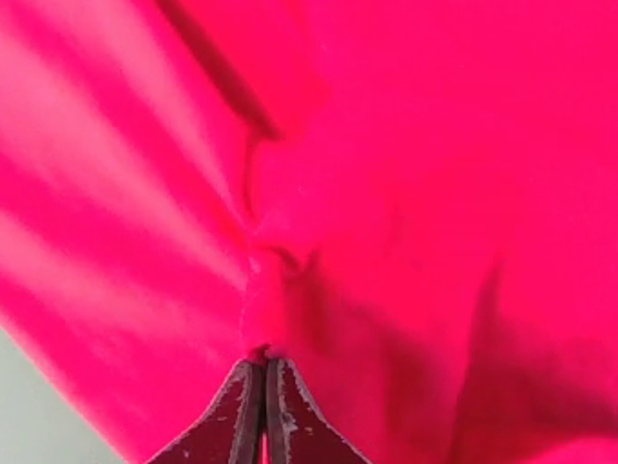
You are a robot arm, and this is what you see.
Q1. What's the distance to the red shirt seen at (519, 73) from the camera position? In cm, please.
A1. Approx. 15.6 cm.

Q2. What's the distance to the surface at (243, 441) from the camera position? In cm, please.
A2. Approx. 9.7 cm.

Q3. What's the distance to the surface at (164, 459) from the camera position? In cm, please.
A3. Approx. 9.0 cm.

Q4. What's the distance to the surface at (374, 441) from the camera position? In cm, please.
A4. Approx. 17.7 cm.

Q5. What's the distance to the surface at (535, 316) from the camera position? In cm, please.
A5. Approx. 17.1 cm.

